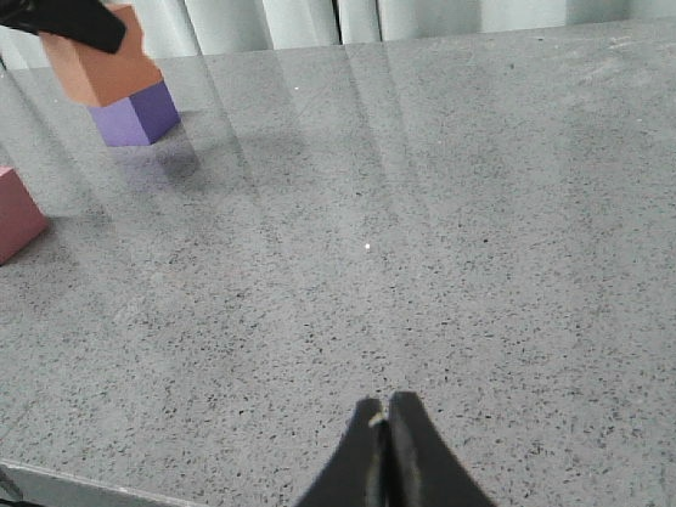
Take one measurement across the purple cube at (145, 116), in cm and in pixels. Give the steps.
Physical span: about 8.2 cm
Opposite edges: (101, 132), (174, 106)
Span in pixels = sqrt((174 - 101)^2 + (132 - 106)^2) = 77 px
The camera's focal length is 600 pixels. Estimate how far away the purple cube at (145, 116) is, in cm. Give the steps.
Distance = focal length * physical span / span in pixels = 600 * 8.2 / 77 = 63.9 cm
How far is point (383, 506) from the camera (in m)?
0.085
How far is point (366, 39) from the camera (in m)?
0.772
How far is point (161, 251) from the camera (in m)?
0.467
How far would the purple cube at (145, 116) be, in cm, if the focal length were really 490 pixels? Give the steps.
Distance = focal length * physical span / span in pixels = 490 * 8.2 / 77 = 52.2 cm
